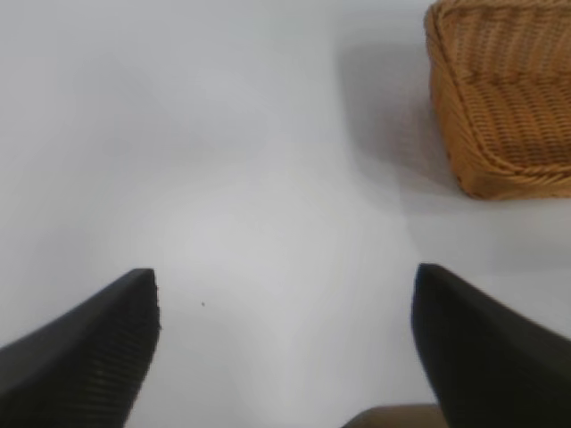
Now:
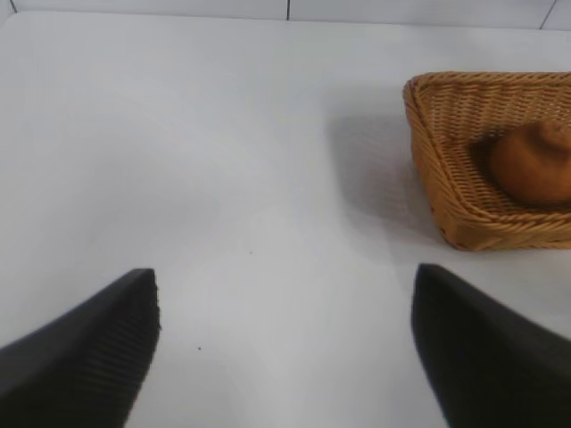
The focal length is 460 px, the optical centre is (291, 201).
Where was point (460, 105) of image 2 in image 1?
[487, 34]
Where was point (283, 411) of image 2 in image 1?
[287, 368]
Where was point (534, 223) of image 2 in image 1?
[562, 175]
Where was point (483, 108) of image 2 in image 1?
[512, 37]
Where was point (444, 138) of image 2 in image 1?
[466, 73]
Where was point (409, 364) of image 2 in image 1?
hidden
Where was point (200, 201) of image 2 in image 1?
[199, 146]
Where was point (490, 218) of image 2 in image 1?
[513, 171]
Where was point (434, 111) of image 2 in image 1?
[457, 42]
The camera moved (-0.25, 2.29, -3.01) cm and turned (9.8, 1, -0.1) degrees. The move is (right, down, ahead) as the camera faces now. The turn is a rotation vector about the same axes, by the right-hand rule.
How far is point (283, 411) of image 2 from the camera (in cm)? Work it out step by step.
Match in image 1: (287, 368)
Lens distortion: small
Without the rotation = (287, 368) rotated by (-9.8, -1, 0.1) degrees = (278, 464)
Parallax in y = 464 − 411 = 53 px
Pixels from centre = 464 − 201 = 263 px
Depth = (focal length × move down − pixels from centre × move ahead) / parallax = (460 × 2.29 − 263 × (-3.01)) / 53 = (1053.4 − (-791.63)) / 53 = 1845.03 / 53 = 34.8 cm
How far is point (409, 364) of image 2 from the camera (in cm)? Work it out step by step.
Match in image 1: hidden, so can't triangulate
Depth by eye ≈ 37.1 cm
